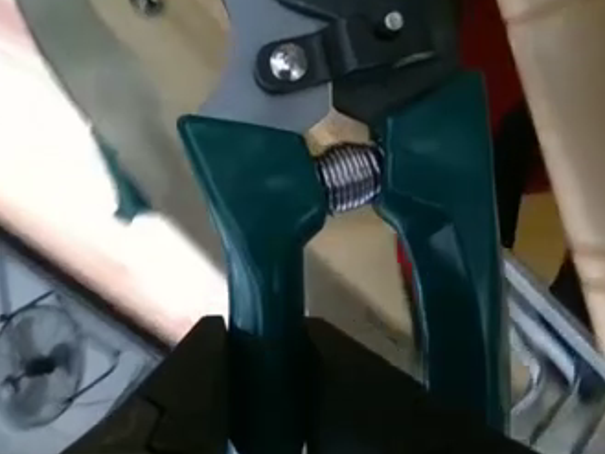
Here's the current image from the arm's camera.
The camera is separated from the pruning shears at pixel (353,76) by 10 centimetres.
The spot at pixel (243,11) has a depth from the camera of 10 centimetres.
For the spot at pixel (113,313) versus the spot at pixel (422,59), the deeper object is the spot at pixel (113,313).
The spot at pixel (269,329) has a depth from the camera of 9 centimetres.
